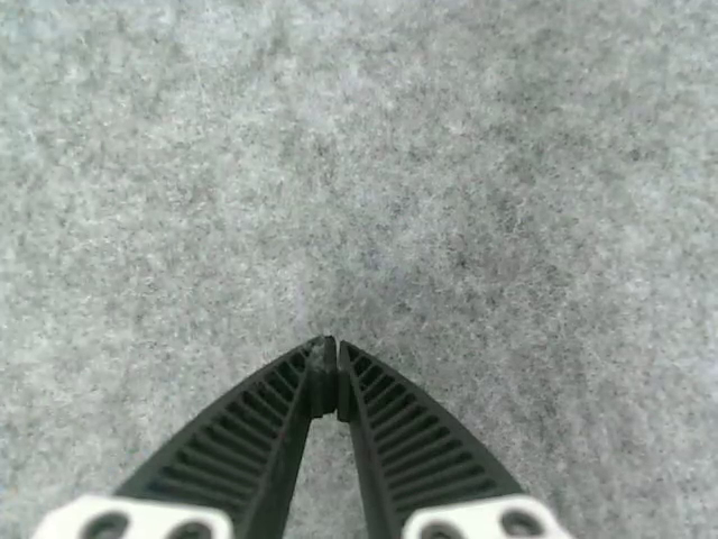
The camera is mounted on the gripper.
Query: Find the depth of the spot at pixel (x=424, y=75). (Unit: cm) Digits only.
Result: 14.4
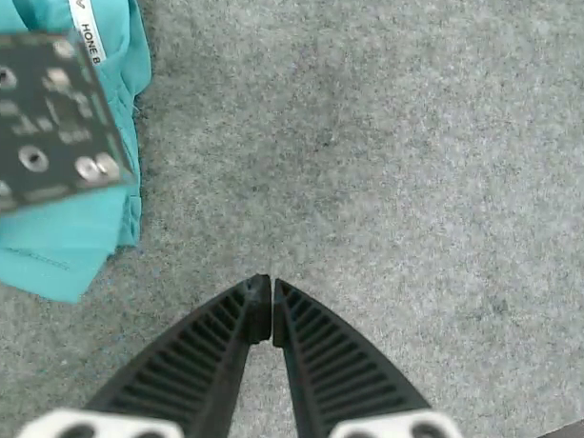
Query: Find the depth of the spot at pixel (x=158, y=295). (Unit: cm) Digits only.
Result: 24.5
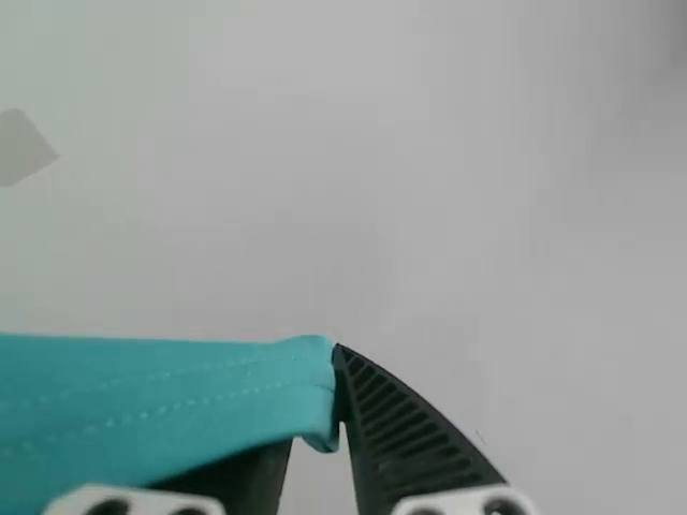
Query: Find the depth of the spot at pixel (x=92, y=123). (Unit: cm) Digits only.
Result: 49.8
